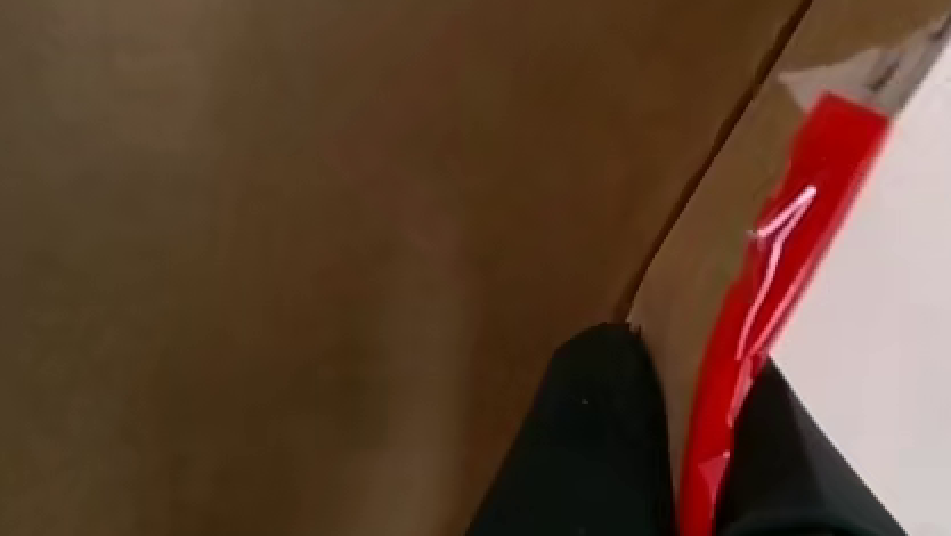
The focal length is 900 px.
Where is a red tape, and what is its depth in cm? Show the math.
Position in the image: (801, 210)
Opposite edges: (680, 533), (852, 99)
Size in pixels = √((852 - 680)² + (533 - 99)²) = 467 px
Real size ≈ 3.3 cm
Depth = focal length · real size / size in pixels = 900 · 3.3 / 467 = 6.4 cm
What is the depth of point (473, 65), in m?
0.124
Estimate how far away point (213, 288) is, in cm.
12.5
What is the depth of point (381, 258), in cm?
12.7
